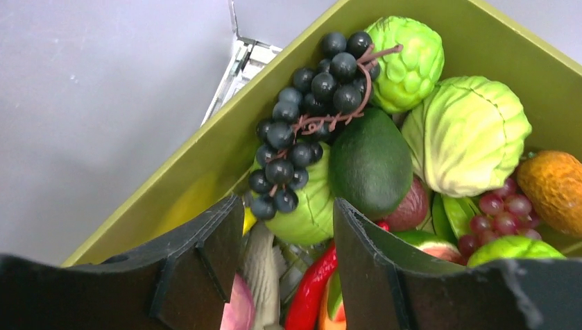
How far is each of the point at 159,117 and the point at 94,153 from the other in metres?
0.078

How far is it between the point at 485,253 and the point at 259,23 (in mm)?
340

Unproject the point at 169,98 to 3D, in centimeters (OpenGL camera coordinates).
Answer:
(-11.5, 6.3, -28.7)

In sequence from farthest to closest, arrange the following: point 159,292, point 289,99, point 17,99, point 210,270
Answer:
point 289,99
point 17,99
point 210,270
point 159,292

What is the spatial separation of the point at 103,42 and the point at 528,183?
316 mm

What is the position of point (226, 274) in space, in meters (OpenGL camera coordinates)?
(-0.025, -0.042, -0.115)

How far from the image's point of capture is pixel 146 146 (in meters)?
0.272

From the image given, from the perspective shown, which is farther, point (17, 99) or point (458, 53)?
point (458, 53)

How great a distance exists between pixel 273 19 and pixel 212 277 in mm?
338

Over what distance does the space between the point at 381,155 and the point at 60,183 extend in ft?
0.677

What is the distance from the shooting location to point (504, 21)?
0.680 ft

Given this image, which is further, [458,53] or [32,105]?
[458,53]

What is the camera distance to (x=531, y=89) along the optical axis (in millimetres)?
225

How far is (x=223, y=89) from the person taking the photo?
0.401 metres

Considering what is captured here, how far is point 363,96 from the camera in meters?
0.198

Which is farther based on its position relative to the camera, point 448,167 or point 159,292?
point 448,167

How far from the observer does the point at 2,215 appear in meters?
0.160

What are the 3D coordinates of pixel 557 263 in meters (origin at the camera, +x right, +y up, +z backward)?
(0.029, -0.011, -0.032)

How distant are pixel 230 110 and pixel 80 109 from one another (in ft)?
0.304

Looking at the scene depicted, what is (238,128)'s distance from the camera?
212mm

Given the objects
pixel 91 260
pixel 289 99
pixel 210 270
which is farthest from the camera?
pixel 289 99

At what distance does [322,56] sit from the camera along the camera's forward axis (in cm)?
23.2

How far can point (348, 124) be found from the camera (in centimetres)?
22.8
